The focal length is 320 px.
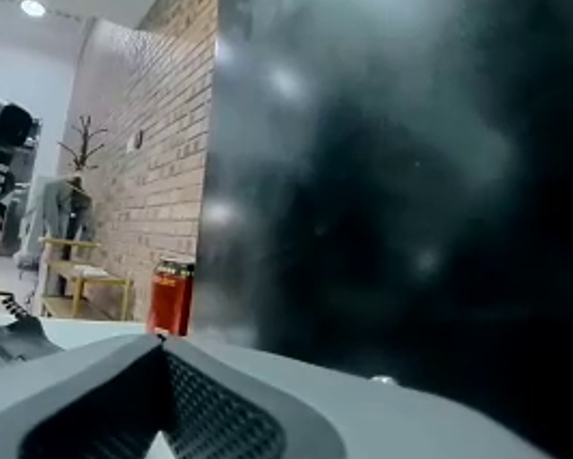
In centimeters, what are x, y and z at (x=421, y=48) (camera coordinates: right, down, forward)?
(6.5, -7.7, 13.7)

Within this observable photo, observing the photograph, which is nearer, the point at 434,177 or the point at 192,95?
the point at 434,177

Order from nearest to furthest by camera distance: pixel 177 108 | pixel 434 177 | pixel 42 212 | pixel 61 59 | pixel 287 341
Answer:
1. pixel 434 177
2. pixel 287 341
3. pixel 177 108
4. pixel 42 212
5. pixel 61 59

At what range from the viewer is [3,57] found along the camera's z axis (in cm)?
304.1

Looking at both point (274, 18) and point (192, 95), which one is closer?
point (274, 18)

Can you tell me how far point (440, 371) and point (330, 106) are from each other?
13.6 cm

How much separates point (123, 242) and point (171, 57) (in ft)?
3.257

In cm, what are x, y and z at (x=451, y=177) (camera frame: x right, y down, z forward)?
(6.5, -1.8, 12.9)

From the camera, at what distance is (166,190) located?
4.042ft

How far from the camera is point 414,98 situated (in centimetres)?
14.1

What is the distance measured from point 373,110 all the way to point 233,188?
0.425ft

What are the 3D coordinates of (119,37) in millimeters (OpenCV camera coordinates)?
(-1431, -1754, 2353)

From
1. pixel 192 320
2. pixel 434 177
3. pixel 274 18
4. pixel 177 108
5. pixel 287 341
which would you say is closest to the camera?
pixel 434 177

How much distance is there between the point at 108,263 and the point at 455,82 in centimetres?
194.4

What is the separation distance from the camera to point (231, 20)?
0.915 feet

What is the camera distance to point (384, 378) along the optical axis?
0.142m

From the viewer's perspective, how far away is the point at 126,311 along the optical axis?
4.336 ft

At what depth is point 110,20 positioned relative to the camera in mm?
1917

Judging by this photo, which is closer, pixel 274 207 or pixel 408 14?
pixel 408 14

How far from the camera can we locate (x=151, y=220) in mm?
1321

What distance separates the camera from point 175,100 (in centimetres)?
127.4

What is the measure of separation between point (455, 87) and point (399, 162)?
3.9 cm

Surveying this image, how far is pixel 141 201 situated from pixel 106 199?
0.697m
